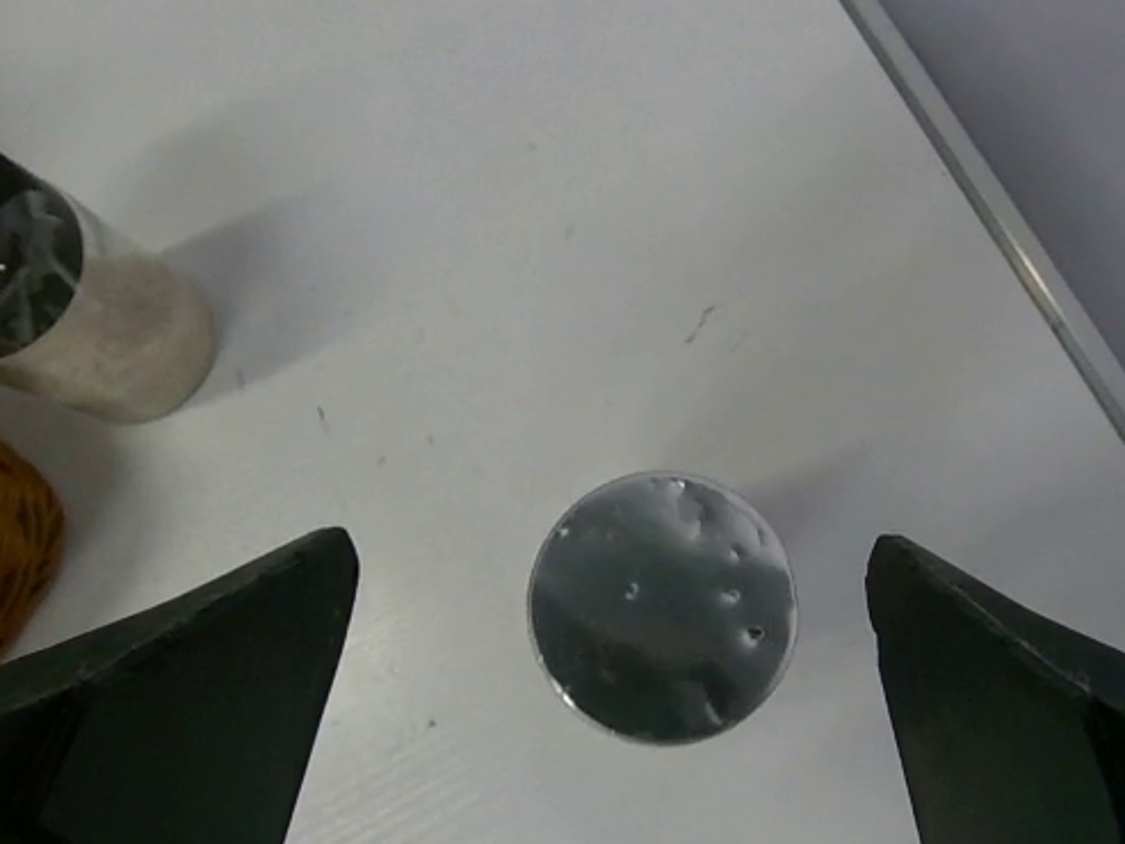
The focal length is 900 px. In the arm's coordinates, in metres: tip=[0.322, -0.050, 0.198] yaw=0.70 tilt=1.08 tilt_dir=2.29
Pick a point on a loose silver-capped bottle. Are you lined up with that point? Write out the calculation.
Loose silver-capped bottle: at (660, 605)
Where the gripper would land if lowered straight down: (621, 567)
Offset right in the image ≈ 0.008 m
Offset up in the image ≈ -0.008 m
Image right, in the arm's axes = (cos(yaw), sin(yaw)) = (cos(0.70), sin(0.70)) = (0.765, 0.644)
Image up, in the arm's axes = (-sin(yaw), cos(yaw)) = (-0.644, 0.765)
Move = offset right * image right + offset up * image up = 0.008 * (0.765, 0.644) + (-0.008) * (-0.644, 0.765) = (0.011, -0.001) m
Goal = tip + move = (0.322, -0.050) + (0.011, -0.001) = (0.333, -0.051) m
Length of the move = sqrt(0.011^2 + (-0.001)^2) = 0.011 m
Lined up (within 0.02 m)? 0.011 < 0.02, so yes
